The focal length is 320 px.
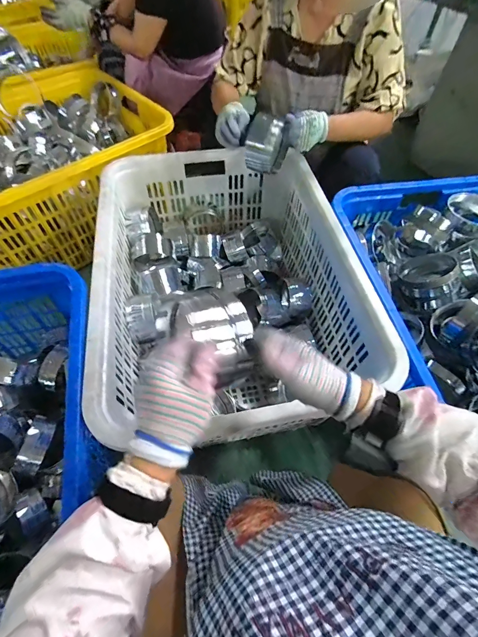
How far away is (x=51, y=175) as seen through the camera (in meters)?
0.929

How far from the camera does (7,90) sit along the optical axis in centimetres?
103.9

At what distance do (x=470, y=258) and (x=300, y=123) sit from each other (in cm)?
54.0

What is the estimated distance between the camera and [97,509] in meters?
0.283

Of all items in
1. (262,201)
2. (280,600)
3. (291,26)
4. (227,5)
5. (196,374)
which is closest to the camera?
(280,600)

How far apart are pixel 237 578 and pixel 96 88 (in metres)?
1.497

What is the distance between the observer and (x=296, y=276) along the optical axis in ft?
3.500

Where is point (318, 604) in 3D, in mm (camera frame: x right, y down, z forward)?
(57, 204, 227)

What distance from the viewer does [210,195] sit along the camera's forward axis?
105.8cm

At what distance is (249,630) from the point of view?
8.16 inches

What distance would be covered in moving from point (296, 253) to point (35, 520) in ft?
3.076

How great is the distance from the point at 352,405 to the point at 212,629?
0.813 ft

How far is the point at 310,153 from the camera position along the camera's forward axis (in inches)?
39.61

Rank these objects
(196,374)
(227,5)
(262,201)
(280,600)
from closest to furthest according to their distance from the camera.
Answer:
(280,600)
(196,374)
(262,201)
(227,5)

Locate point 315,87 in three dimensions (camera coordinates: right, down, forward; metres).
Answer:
(0.213, -0.640, 0.881)

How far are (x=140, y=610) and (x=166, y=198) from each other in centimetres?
99.9

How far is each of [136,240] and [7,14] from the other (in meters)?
1.881

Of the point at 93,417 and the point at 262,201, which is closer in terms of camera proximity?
the point at 93,417

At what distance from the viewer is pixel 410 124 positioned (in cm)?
177.2

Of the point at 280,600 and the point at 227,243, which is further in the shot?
the point at 227,243

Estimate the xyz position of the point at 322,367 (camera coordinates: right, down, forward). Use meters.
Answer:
(0.104, 0.060, 0.393)

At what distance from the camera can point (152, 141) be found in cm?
103.3

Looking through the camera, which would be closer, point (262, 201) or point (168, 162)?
point (168, 162)
